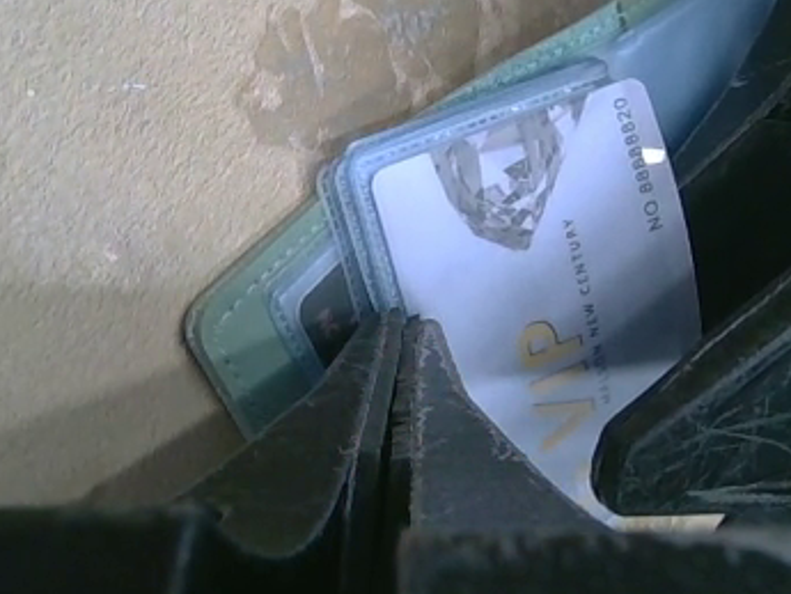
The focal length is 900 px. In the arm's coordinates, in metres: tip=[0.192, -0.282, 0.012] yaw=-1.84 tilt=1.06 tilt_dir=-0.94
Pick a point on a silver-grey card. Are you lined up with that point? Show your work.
Silver-grey card: at (549, 239)
Spot straight below the gripper: (355, 327)
Error right in the image ≈ 0.023 m
Error up in the image ≈ 0.016 m
Image right, in the arm's axes = (cos(yaw), sin(yaw)) = (cos(-1.84), sin(-1.84)) = (-0.266, -0.964)
Image up, in the arm's axes = (-sin(yaw), cos(yaw)) = (0.964, -0.266)
Move = error right × image right + error up × image up = 0.023 × (-0.266, -0.964) + 0.016 × (0.964, -0.266) = (0.009, -0.026) m
New position = tip + move = (0.192, -0.282) + (0.009, -0.026) = (0.201, -0.308) m
Distance to move = √(0.009² + (-0.026)²) = 0.028 m
Lined up (within 0.02 m)? 0.028 ≥ 0.02, so no
